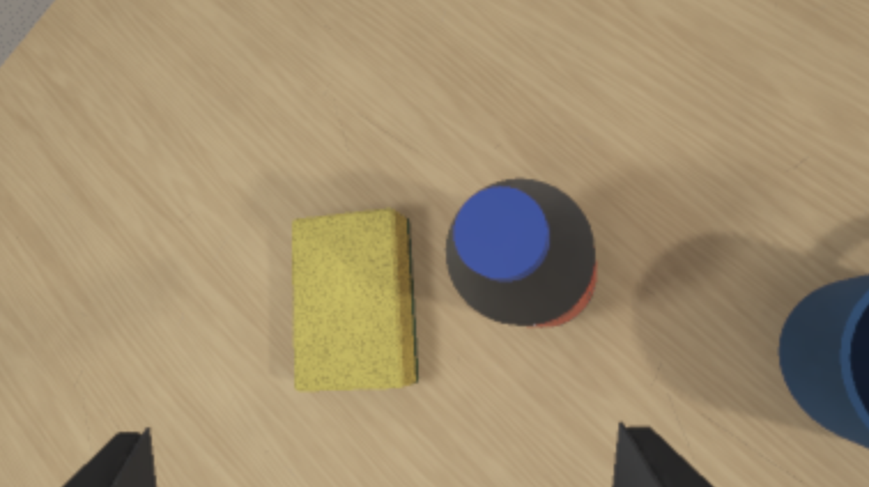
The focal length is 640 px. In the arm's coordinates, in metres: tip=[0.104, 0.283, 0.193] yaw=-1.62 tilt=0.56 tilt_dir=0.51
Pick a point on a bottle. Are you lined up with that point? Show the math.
Bottle: at (513, 246)
Going straight down, the gripper lands at: (529, 376)
Gap right in the picture ≈ 0.014 m, ignoring height (the point only appears left of the landing spot because of the viewpoint)
Gap up in the picture ≈ 0.050 m
Picture right, in the arm's axes = (cos(yaw), sin(yaw)) = (cos(-1.62), sin(-1.62)) = (-0.049, -0.999)
Picture up, in the arm's axes = (-sin(yaw), cos(yaw)) = (0.999, -0.049)
Move = gap right × picture right + gap up × picture up = 0.014 × (-0.049, -0.999) + 0.050 × (0.999, -0.049) = (0.049, -0.016) m
Goal = tip + move = (0.104, 0.283) + (0.049, -0.016) = (0.153, 0.267) m
Distance to move = √(0.049² + (-0.016)²) = 0.052 m
Lined up (within 0.02 m)? 0.052 ≥ 0.02, so no
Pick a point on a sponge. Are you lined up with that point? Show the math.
Sponge: at (352, 302)
Going straight down, the gripper lands at: (529, 376)
Gap right in the picture ≈ -0.090 m
Gap up in the picture ≈ 0.040 m
Picture right, in the arm's axes = (cos(yaw), sin(yaw)) = (cos(-1.62), sin(-1.62)) = (-0.049, -0.999)
Picture up, in the arm's axes = (-sin(yaw), cos(yaw)) = (0.999, -0.049)
Move = gap right × picture right + gap up × picture up = -0.090 × (-0.049, -0.999) + 0.040 × (0.999, -0.049) = (0.044, 0.088) m
Goal = tip + move = (0.104, 0.283) + (0.044, 0.088) = (0.148, 0.371) m
Distance to move = √(0.044² + 0.088²) = 0.098 m
Lined up (within 0.02 m)? 0.098 ≥ 0.02, so no
